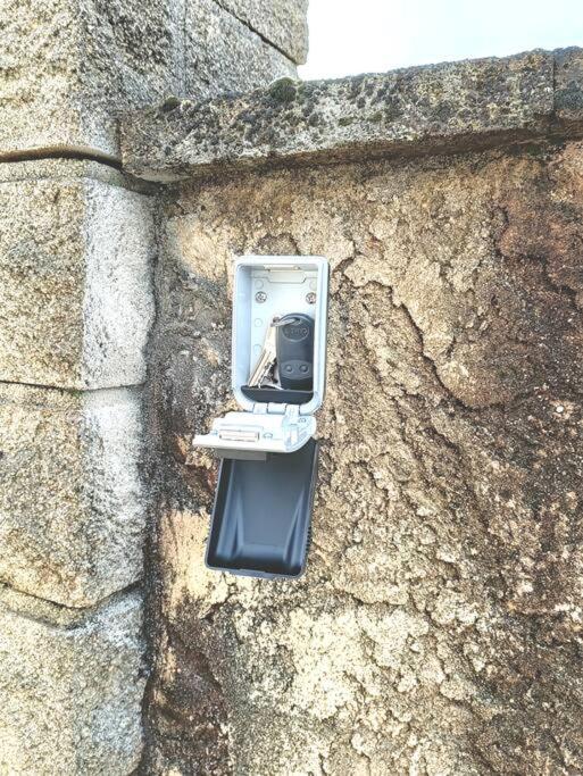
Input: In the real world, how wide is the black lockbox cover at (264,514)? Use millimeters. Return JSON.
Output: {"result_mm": 76}
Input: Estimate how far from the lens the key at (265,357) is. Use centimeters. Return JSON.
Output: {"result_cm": 78.8}
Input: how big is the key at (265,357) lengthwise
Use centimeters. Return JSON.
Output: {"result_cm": 5.5}
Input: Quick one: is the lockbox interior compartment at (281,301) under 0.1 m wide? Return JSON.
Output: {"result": true}
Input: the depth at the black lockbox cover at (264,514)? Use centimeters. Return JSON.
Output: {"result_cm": 78.2}
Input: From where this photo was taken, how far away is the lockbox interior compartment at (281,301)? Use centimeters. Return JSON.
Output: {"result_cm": 78.3}
